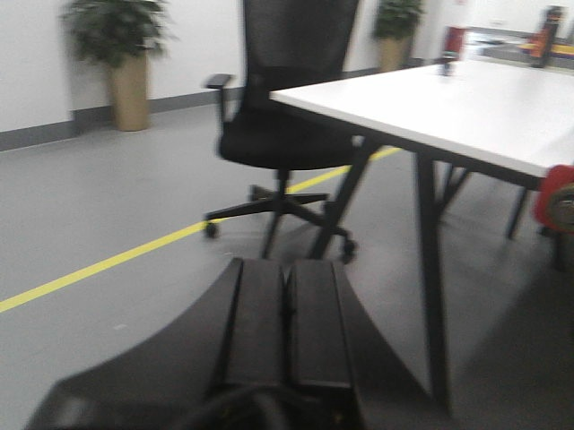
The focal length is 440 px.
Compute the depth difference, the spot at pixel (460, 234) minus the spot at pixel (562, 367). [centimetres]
72cm.
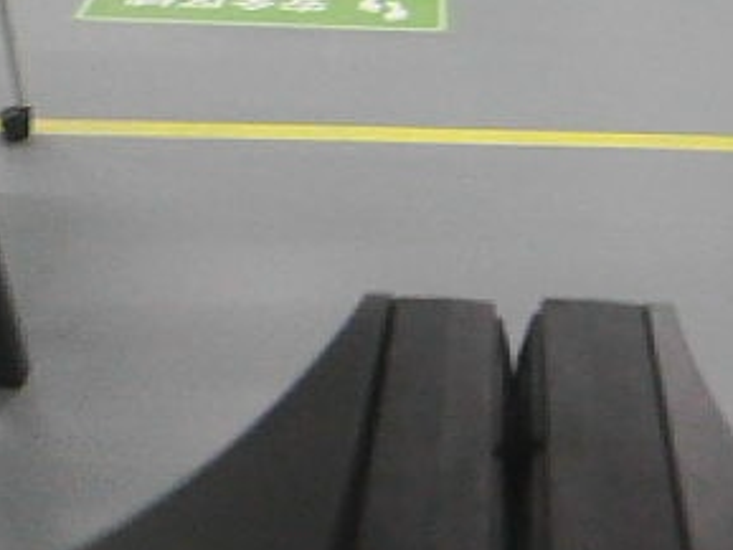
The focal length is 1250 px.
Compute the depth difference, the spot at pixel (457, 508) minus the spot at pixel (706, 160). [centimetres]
-199cm.
